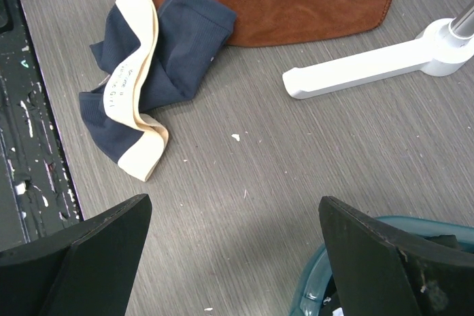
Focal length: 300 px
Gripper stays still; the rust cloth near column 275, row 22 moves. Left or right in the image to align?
left
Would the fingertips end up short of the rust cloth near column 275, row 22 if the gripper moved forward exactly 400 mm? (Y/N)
N
